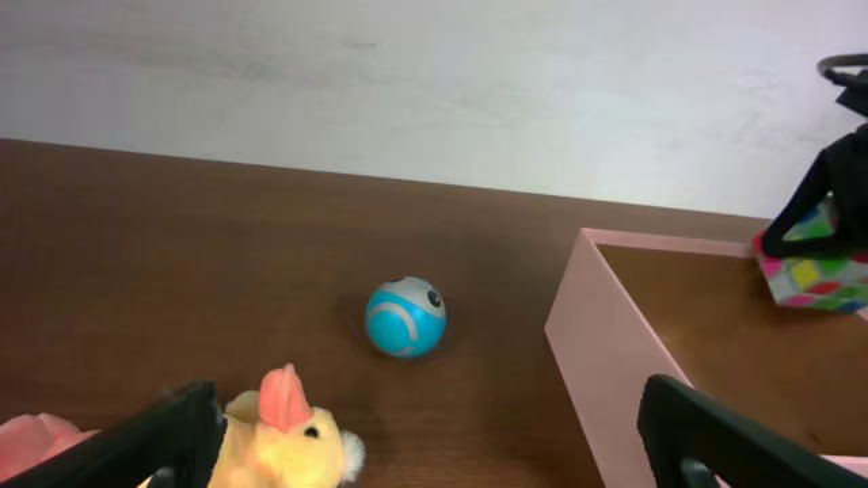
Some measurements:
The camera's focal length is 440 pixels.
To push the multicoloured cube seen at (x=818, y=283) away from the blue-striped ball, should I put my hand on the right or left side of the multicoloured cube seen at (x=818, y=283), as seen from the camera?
left

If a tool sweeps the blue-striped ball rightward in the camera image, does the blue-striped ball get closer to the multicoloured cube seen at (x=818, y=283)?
yes

